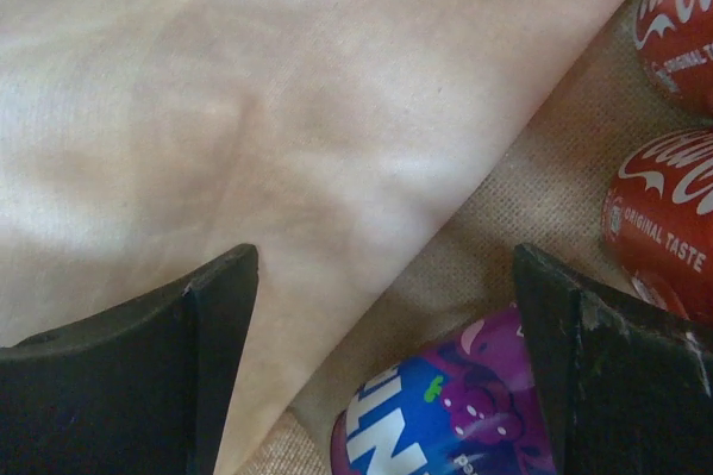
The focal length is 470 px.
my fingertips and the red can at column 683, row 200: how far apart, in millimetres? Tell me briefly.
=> Straight-line range from the fingertips to the red can at column 683, row 200: 83 millimetres.
